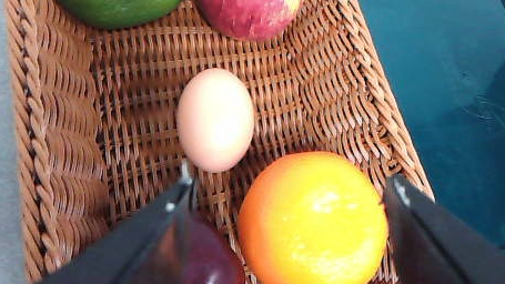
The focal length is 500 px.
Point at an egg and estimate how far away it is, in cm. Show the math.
Position in the image: (216, 119)
Endpoints: (215, 68), (215, 172)
Apparent span = 172 - 68 = 104 px
True span ≈ 6.1 cm
Depth = focal length × true span / apparent span = 500 × 6.1 / 104 = 29.3 cm
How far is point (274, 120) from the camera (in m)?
0.334
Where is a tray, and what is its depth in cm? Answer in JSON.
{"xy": [460, 93], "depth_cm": 39.3}
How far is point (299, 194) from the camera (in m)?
0.252
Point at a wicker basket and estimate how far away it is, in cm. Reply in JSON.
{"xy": [39, 93], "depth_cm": 24.3}
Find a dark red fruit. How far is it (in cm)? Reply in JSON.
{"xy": [205, 283], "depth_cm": 22.4}
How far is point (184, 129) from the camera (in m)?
0.279
